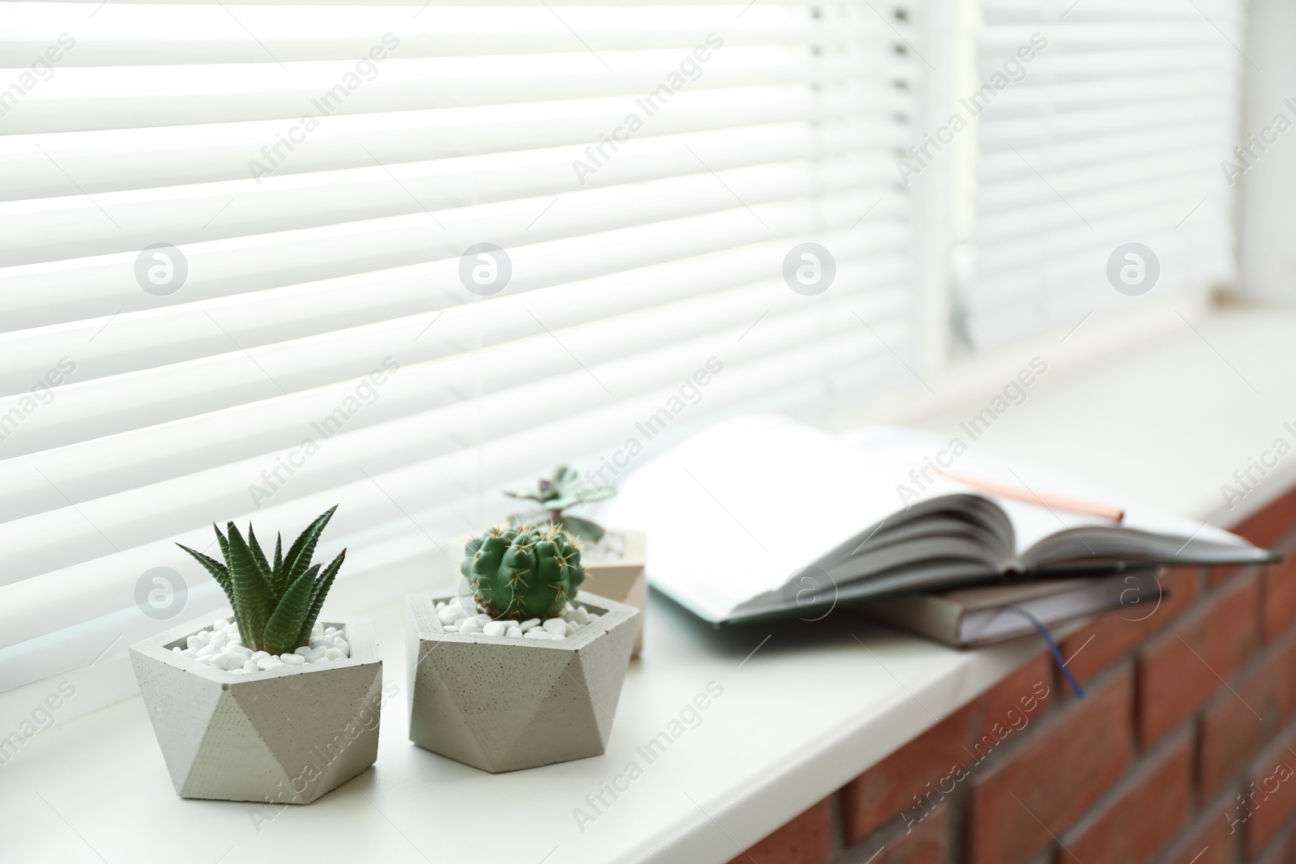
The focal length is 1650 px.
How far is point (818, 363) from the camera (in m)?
0.878
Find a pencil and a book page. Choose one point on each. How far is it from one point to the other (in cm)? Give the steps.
Pencil: pixel (1042, 498), depth ≈ 71.4 cm
Book page: pixel (1030, 485), depth ≈ 73.9 cm
Difference in the image plane ≈ 0.5 cm
Depth difference = 73.9 - 71.4 = 2.5 cm
Straight-line distance = √(difference in the image plane² + depth difference²) = √(0.5² + 2.5²) = 2.5 cm
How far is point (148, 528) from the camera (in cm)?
61.7
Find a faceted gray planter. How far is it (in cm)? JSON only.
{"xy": [263, 718], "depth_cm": 53.1}
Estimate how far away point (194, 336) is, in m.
0.616
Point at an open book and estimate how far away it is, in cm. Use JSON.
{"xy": [874, 518], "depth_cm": 65.3}
